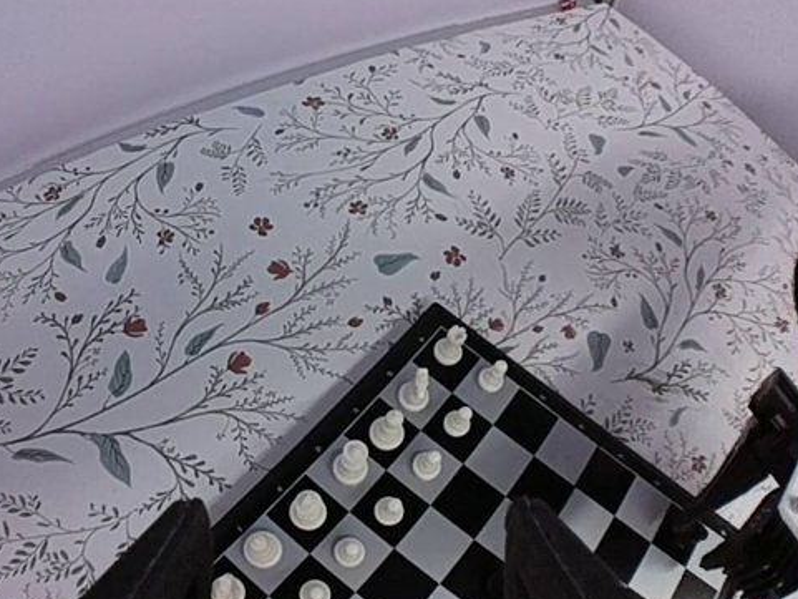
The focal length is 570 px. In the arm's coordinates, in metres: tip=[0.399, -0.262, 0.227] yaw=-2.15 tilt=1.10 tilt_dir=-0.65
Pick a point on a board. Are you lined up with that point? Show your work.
Board: pixel (418, 589)
Where the gripper would land if lowered straight down: (313, 583)
Offset right in the image: about 0.056 m
Offset up in the image: about -0.003 m
Image right, in the arm's axes = (cos(yaw), sin(yaw)) = (cos(-2.15), sin(-2.15)) = (-0.547, -0.837)
Image up, in the arm's axes = (-sin(yaw), cos(yaw)) = (0.837, -0.547)
Move = offset right * image right + offset up * image up = 0.056 * (-0.547, -0.837) + (-0.003) * (0.837, -0.547) = (-0.033, -0.045) m
Goal = tip + move = (0.399, -0.262) + (-0.033, -0.045) = (0.366, -0.307) m
Length of the move = sqrt((-0.033)^2 + (-0.045)^2) = 0.056 m
Lined up (within 0.02 m)? 0.056 >= 0.02, so no
